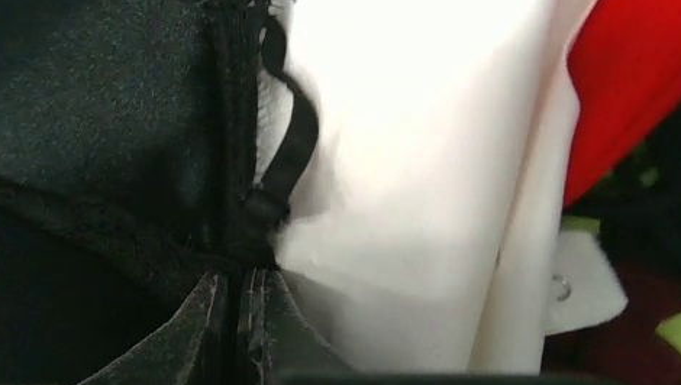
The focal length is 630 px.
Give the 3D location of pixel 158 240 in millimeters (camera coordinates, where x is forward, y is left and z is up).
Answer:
(121, 36, -10)

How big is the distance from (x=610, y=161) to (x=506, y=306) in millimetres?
27

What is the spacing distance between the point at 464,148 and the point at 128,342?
77 millimetres

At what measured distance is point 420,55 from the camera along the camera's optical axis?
0.102 metres

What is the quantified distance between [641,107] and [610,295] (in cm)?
3.6

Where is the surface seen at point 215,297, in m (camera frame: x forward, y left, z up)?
(0.116, 0.024, -0.020)

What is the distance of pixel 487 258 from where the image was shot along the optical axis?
0.333ft

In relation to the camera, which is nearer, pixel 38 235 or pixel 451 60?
pixel 451 60

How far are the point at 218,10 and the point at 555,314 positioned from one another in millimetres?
84

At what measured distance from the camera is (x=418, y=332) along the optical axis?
0.349 ft

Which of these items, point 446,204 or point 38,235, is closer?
point 446,204

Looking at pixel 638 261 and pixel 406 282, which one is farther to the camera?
pixel 638 261

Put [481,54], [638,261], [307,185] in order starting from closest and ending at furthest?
1. [481,54]
2. [307,185]
3. [638,261]

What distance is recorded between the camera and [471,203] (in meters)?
0.100

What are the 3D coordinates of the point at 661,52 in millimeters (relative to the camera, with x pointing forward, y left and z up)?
(94, -45, 20)

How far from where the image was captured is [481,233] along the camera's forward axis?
100 mm

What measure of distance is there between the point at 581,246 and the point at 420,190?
0.031m

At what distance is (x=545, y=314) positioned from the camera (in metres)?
0.112

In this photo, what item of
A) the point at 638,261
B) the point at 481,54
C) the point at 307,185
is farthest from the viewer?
the point at 638,261

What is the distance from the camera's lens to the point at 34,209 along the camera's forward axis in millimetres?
128

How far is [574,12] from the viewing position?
93 mm

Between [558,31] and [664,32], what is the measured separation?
14 millimetres

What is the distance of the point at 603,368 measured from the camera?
13.4 cm
